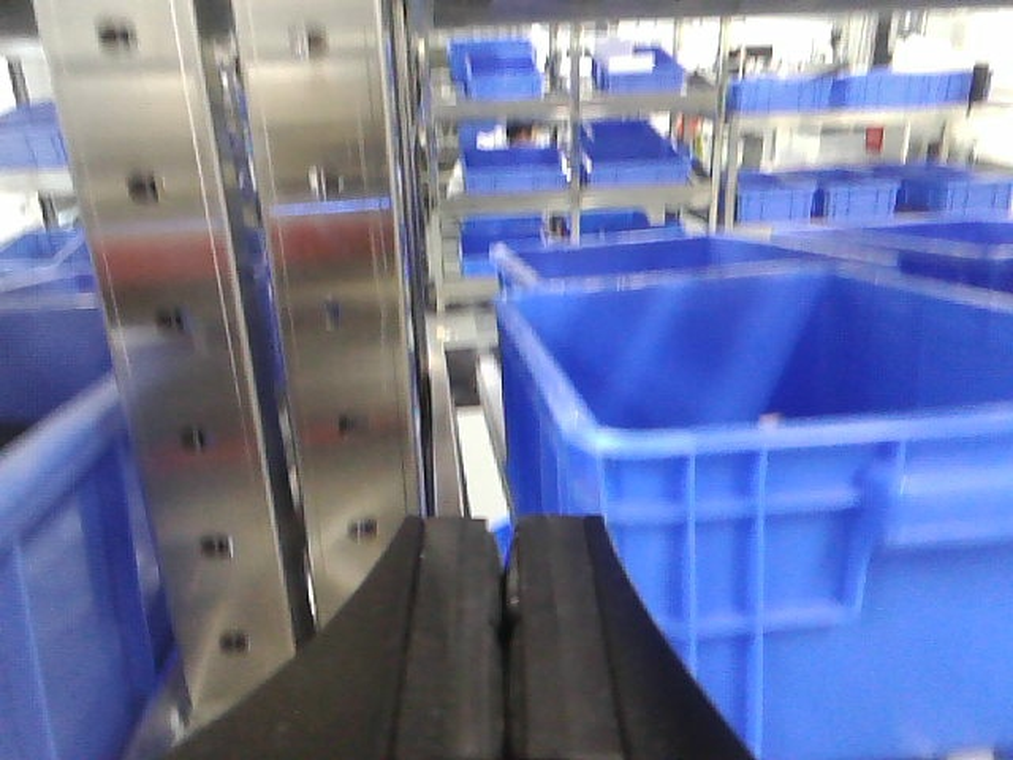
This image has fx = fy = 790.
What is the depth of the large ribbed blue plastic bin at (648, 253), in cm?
121.4
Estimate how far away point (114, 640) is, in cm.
34.8
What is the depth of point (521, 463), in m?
0.598
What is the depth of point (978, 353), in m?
0.534
